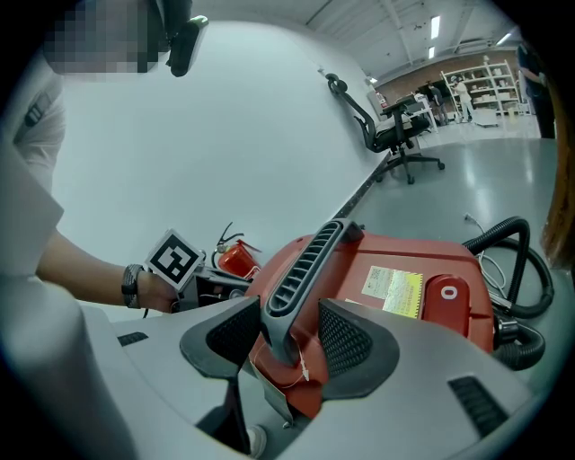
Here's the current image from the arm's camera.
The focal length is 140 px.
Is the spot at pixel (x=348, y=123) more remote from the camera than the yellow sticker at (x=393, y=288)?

yes

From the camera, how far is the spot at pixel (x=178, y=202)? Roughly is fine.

467mm

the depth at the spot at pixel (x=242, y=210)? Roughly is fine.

617mm

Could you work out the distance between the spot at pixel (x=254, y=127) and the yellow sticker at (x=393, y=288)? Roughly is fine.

837mm

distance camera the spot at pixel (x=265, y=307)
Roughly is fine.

99mm

